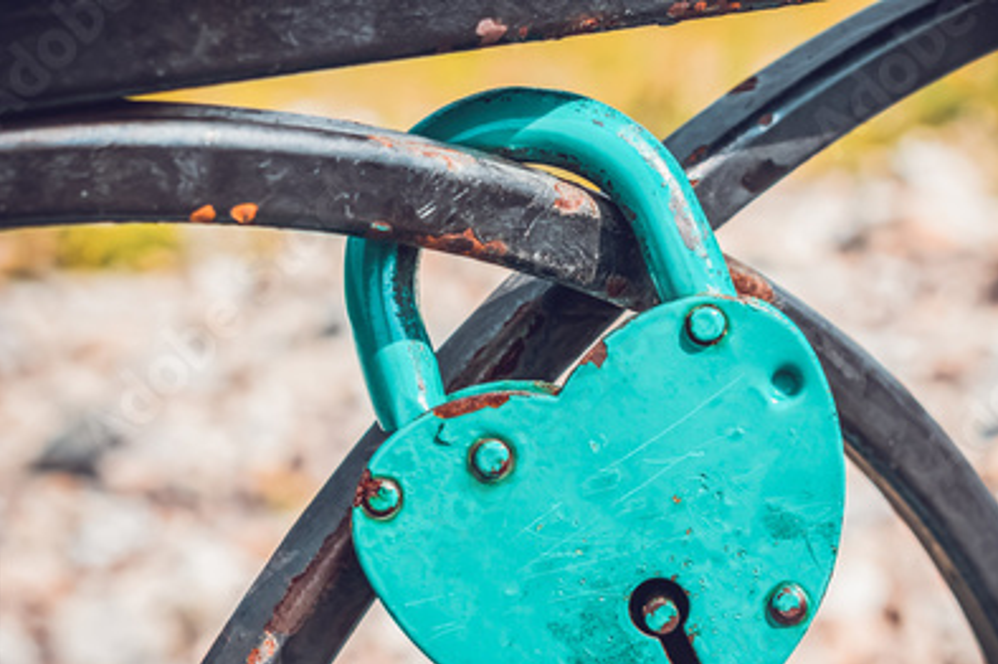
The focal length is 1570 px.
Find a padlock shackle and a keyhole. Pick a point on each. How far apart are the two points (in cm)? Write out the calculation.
Padlock shackle: pixel (540, 145), depth ≈ 24.7 cm
Keyhole: pixel (667, 624), depth ≈ 24.6 cm
Gap in the image plane ≈ 7.8 cm
Depth gap = 24.7 − 24.6 = 0.1 cm
Total distance = √(gap in the image plane² + depth gap²) = √(7.8² + 0.1²) = 7.8 cm
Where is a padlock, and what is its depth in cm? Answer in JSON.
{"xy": [601, 470], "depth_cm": 24.1}
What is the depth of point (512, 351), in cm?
26.5
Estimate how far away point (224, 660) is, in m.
0.26
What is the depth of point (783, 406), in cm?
24.4
